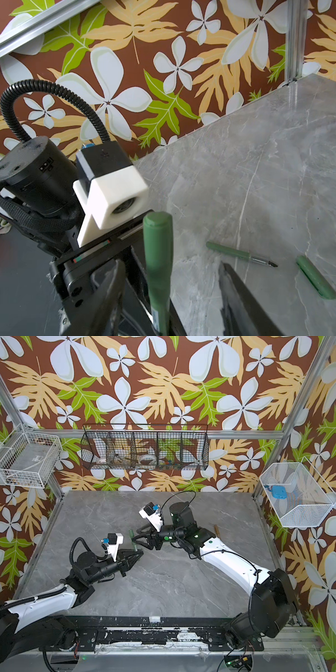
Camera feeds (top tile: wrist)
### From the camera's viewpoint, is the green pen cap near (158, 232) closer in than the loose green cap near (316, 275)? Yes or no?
Yes

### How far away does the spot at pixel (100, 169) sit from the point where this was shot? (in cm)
11.8

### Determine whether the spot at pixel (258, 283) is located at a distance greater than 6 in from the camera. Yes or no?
Yes

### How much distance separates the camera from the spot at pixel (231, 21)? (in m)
0.527

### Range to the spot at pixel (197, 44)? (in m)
0.540

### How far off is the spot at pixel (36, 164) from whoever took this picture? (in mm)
167

